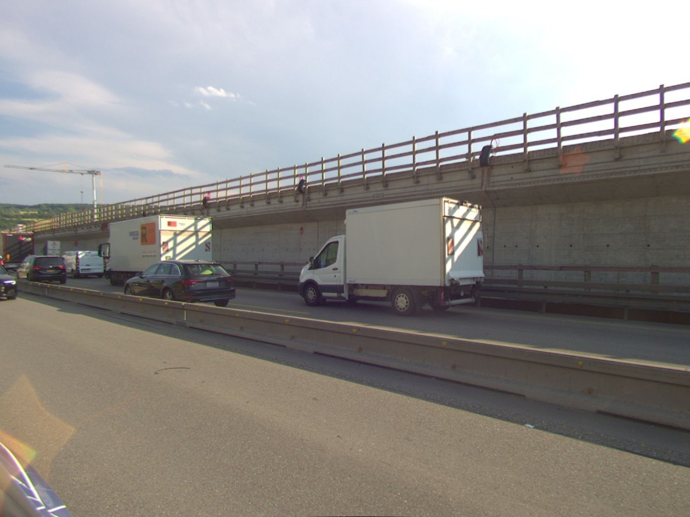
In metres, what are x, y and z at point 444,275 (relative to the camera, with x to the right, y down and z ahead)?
(2.35, 0.38, 10.03)

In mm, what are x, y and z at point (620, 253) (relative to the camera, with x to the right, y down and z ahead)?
(8762, -134, 13331)

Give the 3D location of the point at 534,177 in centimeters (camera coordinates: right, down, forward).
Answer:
(637, -265, 1415)

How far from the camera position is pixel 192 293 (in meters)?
11.5

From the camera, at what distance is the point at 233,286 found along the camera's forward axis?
12173 mm

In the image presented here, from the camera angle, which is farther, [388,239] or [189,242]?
[189,242]

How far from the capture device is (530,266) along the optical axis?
1531 cm

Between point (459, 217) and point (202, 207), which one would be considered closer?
point (459, 217)

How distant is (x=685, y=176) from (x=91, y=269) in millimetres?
33706

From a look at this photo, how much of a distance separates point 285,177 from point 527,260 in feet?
43.2

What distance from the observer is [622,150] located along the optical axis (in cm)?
1238

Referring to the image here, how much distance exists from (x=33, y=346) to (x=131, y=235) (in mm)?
15198

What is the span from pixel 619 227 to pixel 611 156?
2.29 metres

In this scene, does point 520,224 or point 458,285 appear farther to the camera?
point 520,224

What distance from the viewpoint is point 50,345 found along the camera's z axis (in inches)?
312

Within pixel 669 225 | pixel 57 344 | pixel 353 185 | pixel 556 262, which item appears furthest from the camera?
pixel 353 185

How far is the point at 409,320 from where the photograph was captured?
10369mm

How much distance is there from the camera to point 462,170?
16016 mm

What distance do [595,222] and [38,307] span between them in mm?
18359

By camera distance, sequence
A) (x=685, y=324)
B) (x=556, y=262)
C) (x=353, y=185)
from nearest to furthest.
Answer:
1. (x=685, y=324)
2. (x=556, y=262)
3. (x=353, y=185)

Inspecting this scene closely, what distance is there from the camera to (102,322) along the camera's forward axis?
1079 centimetres

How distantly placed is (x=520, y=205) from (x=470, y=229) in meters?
6.14

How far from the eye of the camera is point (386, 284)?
1126 centimetres
